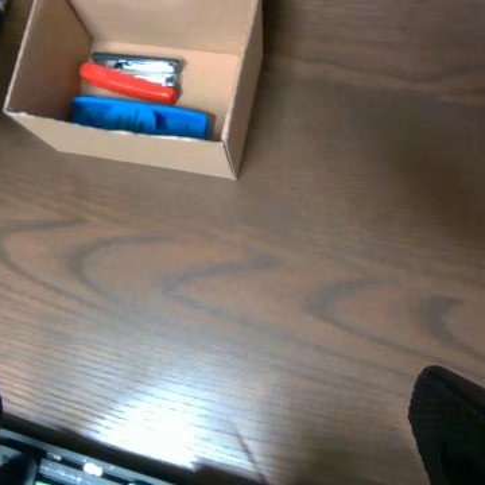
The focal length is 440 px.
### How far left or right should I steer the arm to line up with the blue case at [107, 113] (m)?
Close to 0.094 m left.

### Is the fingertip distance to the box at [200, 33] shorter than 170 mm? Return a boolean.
False

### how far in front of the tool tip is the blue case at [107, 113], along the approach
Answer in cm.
Roughly 36.5 cm ahead of the tips.

